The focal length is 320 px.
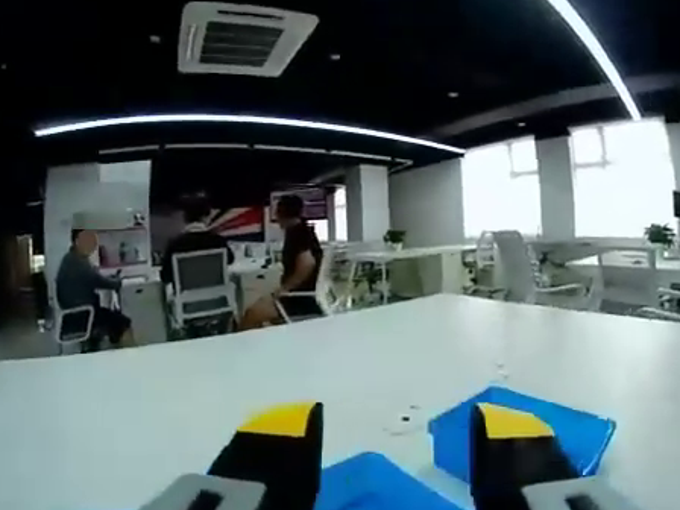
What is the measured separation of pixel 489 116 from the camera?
3.648 m

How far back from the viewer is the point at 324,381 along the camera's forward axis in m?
0.517

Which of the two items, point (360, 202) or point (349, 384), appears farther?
point (360, 202)

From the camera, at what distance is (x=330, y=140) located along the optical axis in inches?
180.45

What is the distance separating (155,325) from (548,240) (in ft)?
16.356

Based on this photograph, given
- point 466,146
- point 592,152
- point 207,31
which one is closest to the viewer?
point 207,31

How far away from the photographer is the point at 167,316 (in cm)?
254.6

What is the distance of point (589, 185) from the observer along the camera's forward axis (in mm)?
3449

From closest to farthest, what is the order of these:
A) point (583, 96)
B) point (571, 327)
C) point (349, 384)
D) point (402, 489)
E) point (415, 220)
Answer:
point (402, 489)
point (349, 384)
point (571, 327)
point (583, 96)
point (415, 220)

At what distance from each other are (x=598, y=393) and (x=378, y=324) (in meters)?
0.603

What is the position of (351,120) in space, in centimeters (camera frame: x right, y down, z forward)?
(10.7, -173.7, 389.8)

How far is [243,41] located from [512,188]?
422.1 centimetres

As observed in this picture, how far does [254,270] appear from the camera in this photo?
9.286ft

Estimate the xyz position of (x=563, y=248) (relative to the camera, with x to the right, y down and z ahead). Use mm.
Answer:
(3123, -114, 3709)

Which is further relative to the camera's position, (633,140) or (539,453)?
(633,140)

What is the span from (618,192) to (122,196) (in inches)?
248.68

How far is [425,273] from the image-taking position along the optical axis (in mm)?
4152

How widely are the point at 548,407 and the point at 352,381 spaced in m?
0.324

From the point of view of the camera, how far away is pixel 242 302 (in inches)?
107.15

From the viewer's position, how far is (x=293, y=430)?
3.49 inches

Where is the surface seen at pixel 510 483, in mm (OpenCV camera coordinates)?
(40, 57, 56)

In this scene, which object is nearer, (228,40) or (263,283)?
(228,40)

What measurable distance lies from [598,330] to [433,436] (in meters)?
0.595
